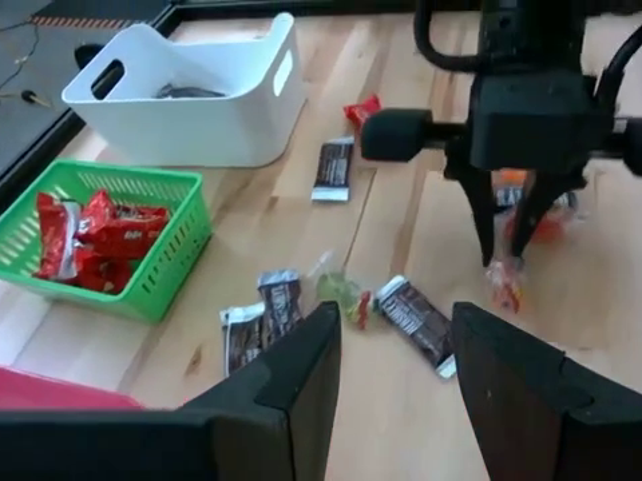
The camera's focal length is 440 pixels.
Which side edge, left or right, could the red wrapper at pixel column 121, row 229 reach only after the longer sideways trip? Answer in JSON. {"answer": "right"}
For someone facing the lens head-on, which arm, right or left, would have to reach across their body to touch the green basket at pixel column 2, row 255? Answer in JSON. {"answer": "left"}
